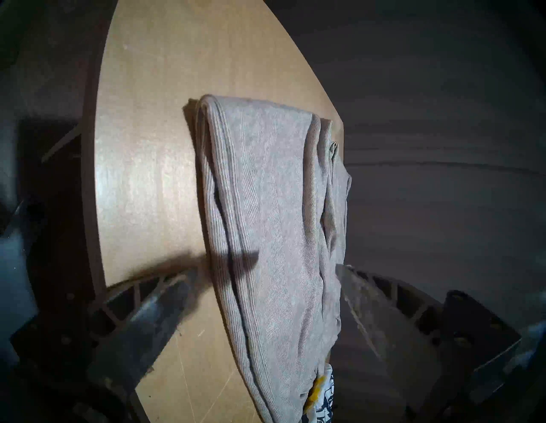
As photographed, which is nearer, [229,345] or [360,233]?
[229,345]

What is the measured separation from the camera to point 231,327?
147 millimetres

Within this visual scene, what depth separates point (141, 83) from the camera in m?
0.083

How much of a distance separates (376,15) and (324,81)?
0.459 metres

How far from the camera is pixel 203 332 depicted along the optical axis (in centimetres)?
12.7

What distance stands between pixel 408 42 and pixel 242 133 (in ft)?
4.047

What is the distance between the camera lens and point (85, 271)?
0.285 ft

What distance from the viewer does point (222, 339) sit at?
14.6 centimetres

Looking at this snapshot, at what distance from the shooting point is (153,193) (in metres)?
0.094

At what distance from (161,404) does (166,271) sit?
83 mm

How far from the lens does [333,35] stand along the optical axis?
3.139 ft

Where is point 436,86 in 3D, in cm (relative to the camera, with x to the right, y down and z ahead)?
(77.8, -57.0, 79.2)

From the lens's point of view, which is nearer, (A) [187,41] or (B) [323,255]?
(A) [187,41]

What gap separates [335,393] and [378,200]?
50.68 inches

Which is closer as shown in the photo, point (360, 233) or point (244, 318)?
point (244, 318)

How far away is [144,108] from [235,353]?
0.179m

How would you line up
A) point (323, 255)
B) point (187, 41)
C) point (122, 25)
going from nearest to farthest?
point (122, 25)
point (187, 41)
point (323, 255)

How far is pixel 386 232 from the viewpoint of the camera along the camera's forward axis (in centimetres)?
99.3

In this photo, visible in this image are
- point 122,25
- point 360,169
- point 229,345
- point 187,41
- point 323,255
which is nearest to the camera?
point 122,25

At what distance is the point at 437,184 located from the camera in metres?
0.865

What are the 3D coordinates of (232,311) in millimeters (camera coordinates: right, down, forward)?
(-26, 73, 145)

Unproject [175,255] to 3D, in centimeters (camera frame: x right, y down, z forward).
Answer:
(-4.9, 2.4, 10.8)

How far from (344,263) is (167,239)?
3.728 feet
